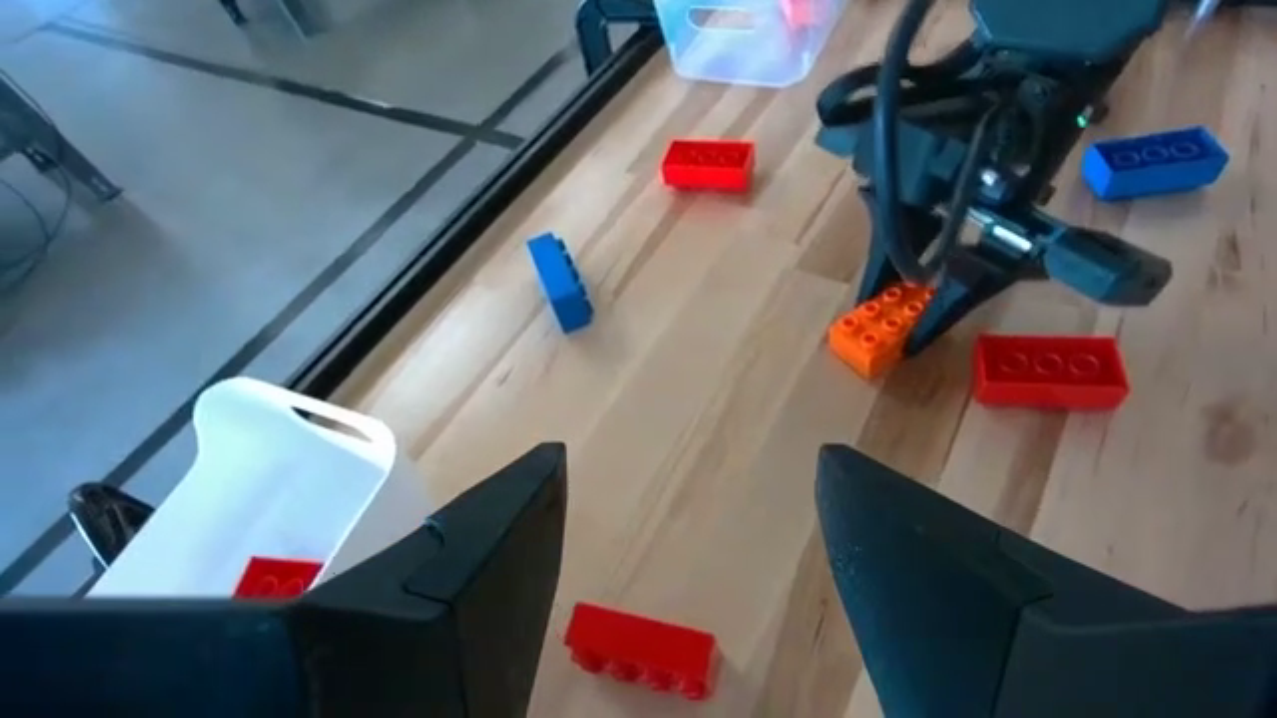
Teleop here, how wide is the orange brick @ [870, 330] so I can set the jaws in centimetres? Just the number. Answer: 3.3
Range to the orange brick @ [870, 330] in centimetres? Just the number. Answer: 35.9
Estimate the physical length of the orange brick @ [870, 330] from the picture. In centimetres, please. Just the number. Answer: 5.6
Say how far the blue block @ [1164, 162] is from the orange brick @ [870, 330]. In centimetres, please. Just the number. Answer: 22.0
